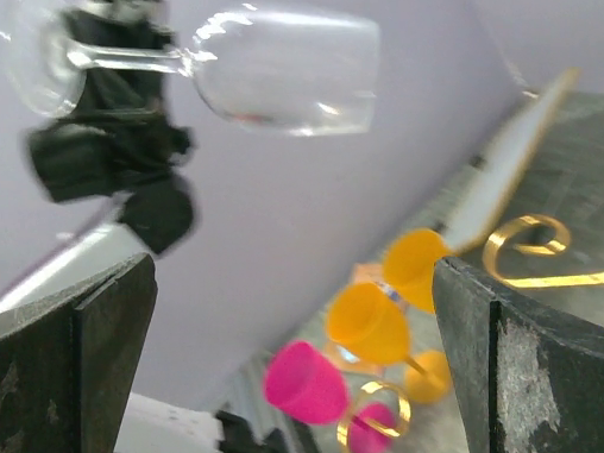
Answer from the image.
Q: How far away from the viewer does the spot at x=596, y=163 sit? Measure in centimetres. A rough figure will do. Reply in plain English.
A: Relative to the camera, the spot at x=596, y=163 sits at a depth of 66 centimetres.
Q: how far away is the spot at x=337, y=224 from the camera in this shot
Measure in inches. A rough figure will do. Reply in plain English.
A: The range from the camera to the spot at x=337, y=224 is 35 inches.
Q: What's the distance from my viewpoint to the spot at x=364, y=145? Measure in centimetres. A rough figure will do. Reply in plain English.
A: The camera sees the spot at x=364, y=145 at a depth of 84 centimetres.
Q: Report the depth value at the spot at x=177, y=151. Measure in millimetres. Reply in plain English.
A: The spot at x=177, y=151 is at a depth of 447 millimetres.
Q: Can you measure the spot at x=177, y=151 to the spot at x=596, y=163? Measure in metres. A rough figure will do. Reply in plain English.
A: The estimated distance from the spot at x=596, y=163 to the spot at x=177, y=151 is 0.59 metres.
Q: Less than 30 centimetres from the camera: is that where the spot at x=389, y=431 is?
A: No.
